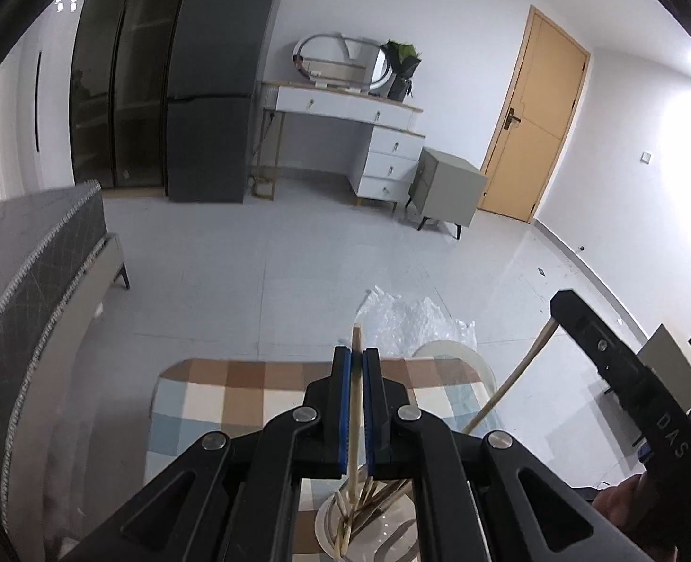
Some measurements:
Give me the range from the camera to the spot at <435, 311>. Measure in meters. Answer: 1.12
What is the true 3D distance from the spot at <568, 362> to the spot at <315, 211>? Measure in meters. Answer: 1.64
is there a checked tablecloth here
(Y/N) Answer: Y
